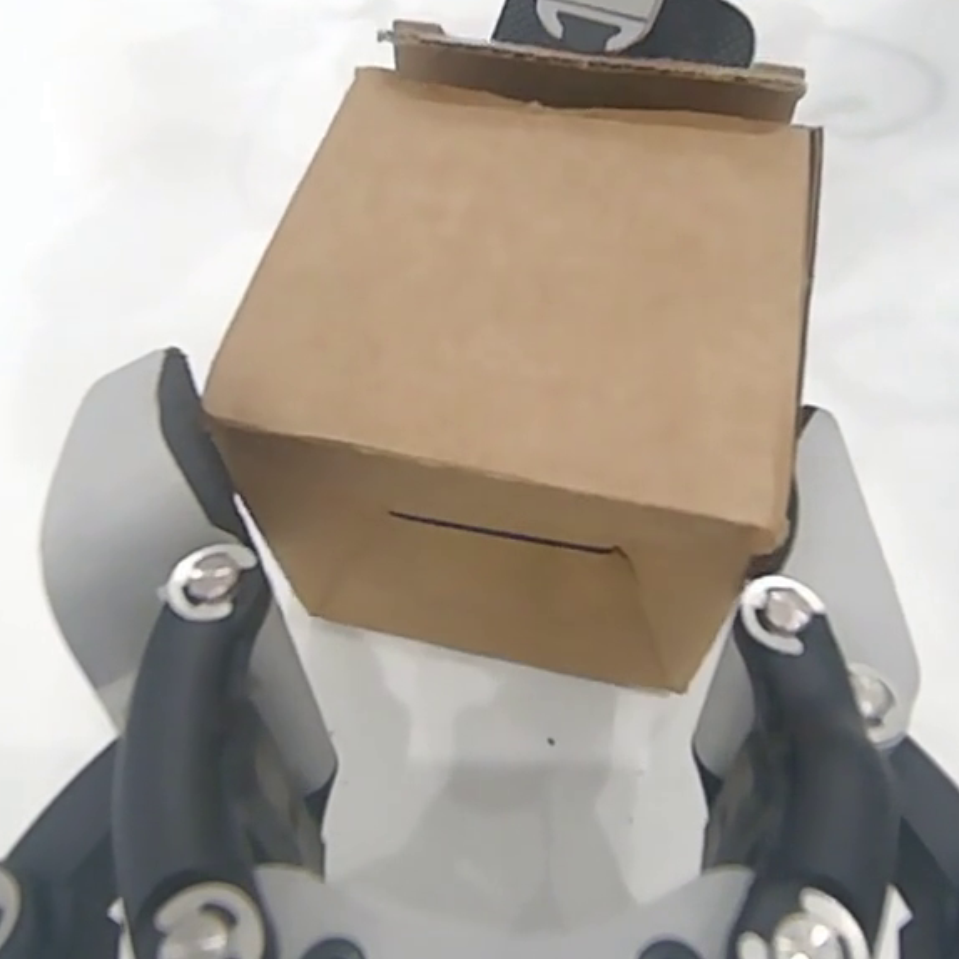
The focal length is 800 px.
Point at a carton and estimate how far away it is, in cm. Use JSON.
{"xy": [505, 381], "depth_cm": 10.6}
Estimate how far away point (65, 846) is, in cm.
7.9
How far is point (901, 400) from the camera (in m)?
0.210
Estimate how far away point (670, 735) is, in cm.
16.0
